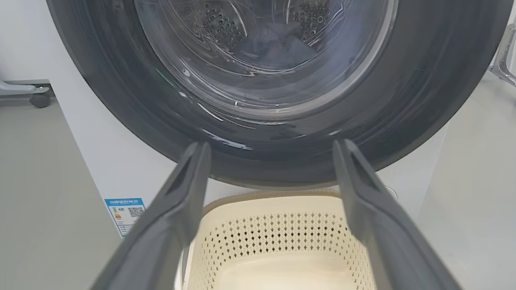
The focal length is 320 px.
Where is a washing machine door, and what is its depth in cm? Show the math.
Position in the image: (452, 29)
Endpoints: (56, 27), (504, 27)
Size in the image = 504 − 56 = 448 px
Physical size ≈ 43.5 cm
Distance = focal length × physical size / size in the image = 320 × 43.5 / 448 = 31.1 cm
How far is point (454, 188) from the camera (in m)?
0.757
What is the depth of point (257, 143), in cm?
40.7
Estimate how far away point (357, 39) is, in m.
0.385
